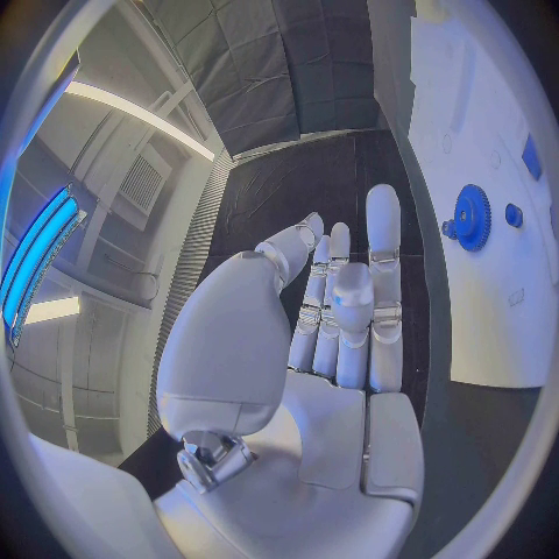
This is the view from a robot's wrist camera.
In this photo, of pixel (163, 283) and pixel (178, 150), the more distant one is pixel (178, 150).
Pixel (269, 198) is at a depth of 0.97 metres.
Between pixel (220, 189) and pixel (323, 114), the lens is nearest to pixel (323, 114).
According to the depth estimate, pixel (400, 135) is 0.26 metres from the camera.
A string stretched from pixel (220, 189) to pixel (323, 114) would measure 0.97 metres.
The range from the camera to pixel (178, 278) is 1.23 metres.
